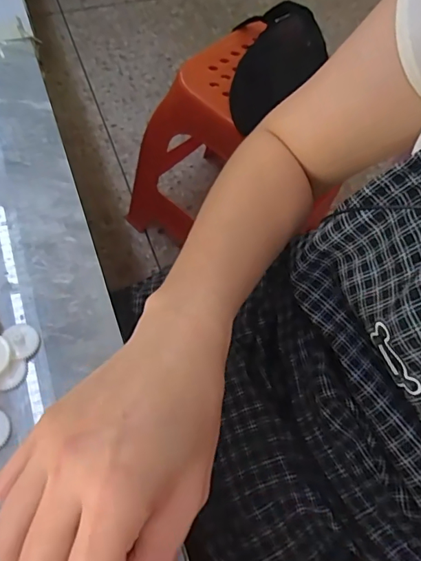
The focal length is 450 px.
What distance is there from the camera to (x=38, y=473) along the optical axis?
7.14 inches

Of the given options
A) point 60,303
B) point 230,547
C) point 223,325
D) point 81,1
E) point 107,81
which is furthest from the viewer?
point 81,1

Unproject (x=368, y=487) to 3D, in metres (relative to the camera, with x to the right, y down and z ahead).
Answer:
(0.101, 0.134, 0.330)

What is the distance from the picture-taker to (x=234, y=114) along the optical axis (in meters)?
0.740

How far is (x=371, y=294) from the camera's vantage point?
0.891 feet

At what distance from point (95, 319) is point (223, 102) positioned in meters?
0.593

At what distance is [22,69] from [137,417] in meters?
0.304

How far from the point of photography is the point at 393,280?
0.841 feet

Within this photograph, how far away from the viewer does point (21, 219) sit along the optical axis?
28.1cm

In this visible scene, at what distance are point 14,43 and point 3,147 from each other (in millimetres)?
119

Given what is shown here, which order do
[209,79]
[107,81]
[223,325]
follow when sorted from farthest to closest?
[107,81], [209,79], [223,325]

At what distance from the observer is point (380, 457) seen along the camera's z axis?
1.063 ft

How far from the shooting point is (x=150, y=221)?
1159 mm

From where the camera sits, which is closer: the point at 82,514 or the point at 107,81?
the point at 82,514

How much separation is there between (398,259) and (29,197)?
0.755 ft

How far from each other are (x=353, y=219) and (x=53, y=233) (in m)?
0.186

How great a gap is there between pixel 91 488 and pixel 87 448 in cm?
1.4

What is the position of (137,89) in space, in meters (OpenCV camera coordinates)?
(-0.251, -0.649, 1.421)

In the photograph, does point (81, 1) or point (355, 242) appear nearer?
point (355, 242)

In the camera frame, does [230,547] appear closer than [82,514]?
No

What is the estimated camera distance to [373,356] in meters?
0.313

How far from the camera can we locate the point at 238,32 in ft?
2.697

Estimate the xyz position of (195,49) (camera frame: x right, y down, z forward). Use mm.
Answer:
(-64, -868, 1595)
